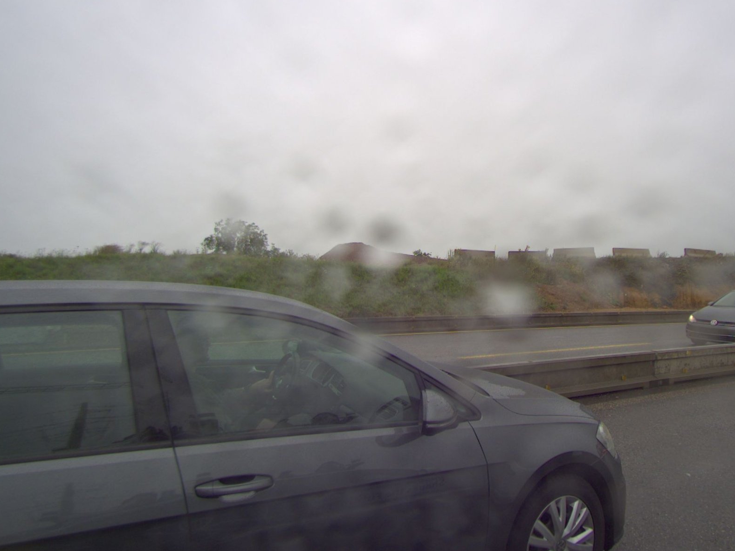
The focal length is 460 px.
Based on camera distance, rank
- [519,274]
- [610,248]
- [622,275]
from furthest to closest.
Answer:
[610,248], [622,275], [519,274]

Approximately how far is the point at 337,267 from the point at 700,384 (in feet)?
55.1

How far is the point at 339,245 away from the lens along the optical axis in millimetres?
39102

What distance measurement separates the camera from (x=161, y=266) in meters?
19.0

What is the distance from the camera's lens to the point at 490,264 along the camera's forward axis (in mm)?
26964

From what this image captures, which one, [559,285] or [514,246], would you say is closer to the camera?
[559,285]

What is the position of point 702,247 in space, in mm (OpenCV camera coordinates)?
(29267, -2370, 38014)

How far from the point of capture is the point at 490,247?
33.7m

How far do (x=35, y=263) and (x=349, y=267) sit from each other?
12315 mm

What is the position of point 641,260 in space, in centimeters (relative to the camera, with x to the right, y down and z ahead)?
(2127, -116, 3413)

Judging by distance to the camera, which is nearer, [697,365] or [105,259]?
[697,365]

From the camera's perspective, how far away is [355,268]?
23.0 meters

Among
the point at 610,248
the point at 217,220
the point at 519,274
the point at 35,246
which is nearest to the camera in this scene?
the point at 35,246

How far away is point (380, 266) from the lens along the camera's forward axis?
2405cm

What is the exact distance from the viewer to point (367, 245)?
39545mm

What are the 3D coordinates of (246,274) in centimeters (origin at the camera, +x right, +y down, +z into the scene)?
(-511, -6, 2000)

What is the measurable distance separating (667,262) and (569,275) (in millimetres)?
11957

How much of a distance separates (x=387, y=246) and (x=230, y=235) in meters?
34.4

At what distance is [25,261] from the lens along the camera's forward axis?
17.6 meters

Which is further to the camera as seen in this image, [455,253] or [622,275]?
[622,275]

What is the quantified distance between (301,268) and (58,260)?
30.2ft

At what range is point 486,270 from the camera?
26.3 meters

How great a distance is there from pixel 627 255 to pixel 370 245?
2061 centimetres
